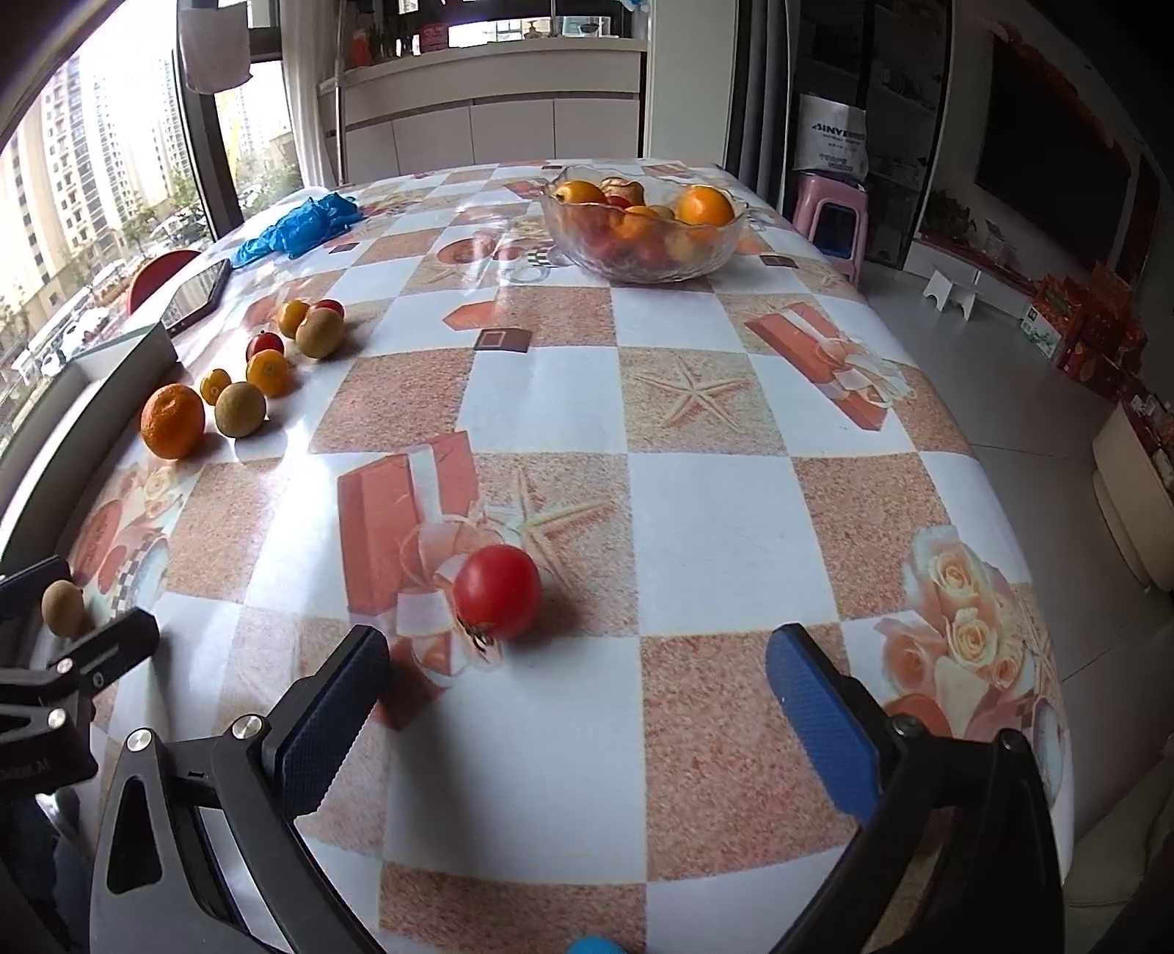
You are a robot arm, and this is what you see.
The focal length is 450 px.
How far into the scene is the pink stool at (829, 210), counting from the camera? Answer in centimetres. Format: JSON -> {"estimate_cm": 117.3}
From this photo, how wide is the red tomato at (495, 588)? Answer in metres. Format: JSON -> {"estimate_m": 0.022}
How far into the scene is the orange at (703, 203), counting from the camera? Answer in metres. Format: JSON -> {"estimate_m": 0.207}
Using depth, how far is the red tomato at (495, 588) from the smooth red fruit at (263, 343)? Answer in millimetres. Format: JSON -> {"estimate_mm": 195}
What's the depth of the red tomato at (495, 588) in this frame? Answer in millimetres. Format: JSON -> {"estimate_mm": 104}
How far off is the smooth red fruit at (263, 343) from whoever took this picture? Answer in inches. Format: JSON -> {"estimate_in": 7.2}
